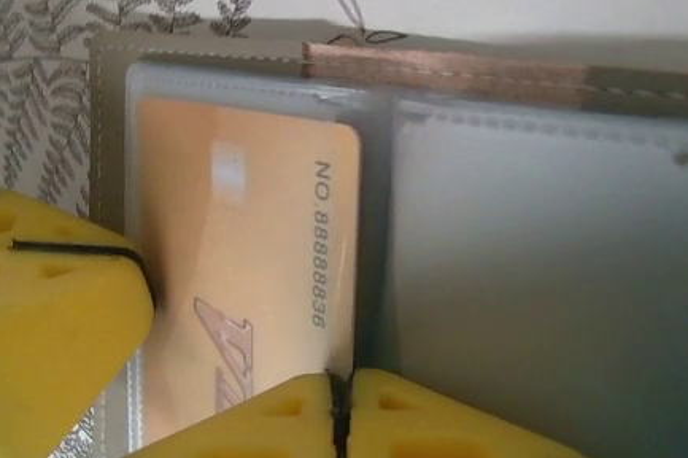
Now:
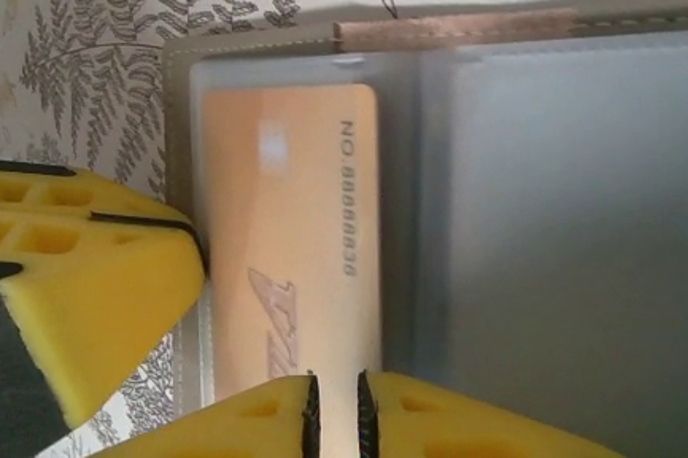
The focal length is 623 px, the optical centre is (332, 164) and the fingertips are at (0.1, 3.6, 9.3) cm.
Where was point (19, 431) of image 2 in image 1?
out of view
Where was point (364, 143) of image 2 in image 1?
[343, 190]
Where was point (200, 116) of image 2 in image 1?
[137, 124]
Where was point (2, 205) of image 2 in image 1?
out of view
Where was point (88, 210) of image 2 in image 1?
[9, 238]
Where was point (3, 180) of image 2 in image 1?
out of view
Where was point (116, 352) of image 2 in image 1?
[48, 408]
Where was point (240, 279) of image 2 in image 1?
[184, 310]
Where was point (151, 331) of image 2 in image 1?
[92, 380]
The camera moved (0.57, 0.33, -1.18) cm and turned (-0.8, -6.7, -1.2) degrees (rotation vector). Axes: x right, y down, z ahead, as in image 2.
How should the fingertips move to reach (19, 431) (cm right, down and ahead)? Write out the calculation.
In image 1: out of view, so can't triangulate
Estimated depth ≈ 11.5 cm
Right of the camera = (x - centre x) * depth / focal length = (19 - 332) * 11.5 / 623 = -5.8 cm
Down from the camera = (y - centre y) * depth / focal length = (431 - 164) * 11.5 / 623 = 4.9 cm
From the fingertips = (right, down, depth) - fingertips = (-5.8, 4.9, 11.5) - (0.1, 3.6, 9.3) = (-5.9, 1.3, 2.2) cm
If I closed now, would that point be between the fingertips? no
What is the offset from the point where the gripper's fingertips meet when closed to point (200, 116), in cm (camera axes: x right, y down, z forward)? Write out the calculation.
In image 1: (137, 124)
Lens distortion: small
With the camera's turn undone = (137, 124) rotated by (0.8, 6.7, 1.2) degrees = (215, 113)
Parallax in x = 215 - 200 = 15 px
Pixels from centre = 215 - 332 = -117 px
Depth = (focal length * move right - pixels from centre * move ahead) / parallax = (623 * 0.57 - (-117) * (-1.18)) / 15 = (355.11 - 138.06) / 15 = 217.05 / 15 = 14.5 cm
Right of the camera = (x - centre x) * depth / focal length = (200 - 332) * 14.5 / 623 = -3.1 cm
Down from the camera = (y - centre y) * depth / focal length = (116 - 164) * 14.5 / 623 = -1.1 cm
From the fingertips = (right, down, depth) - fingertips = (-3.1, -1.1, 14.5) - (0.1, 3.6, 9.3) = (-3.2, -4.7, 5.2) cm
If I closed now, would that point be between the fingertips? no
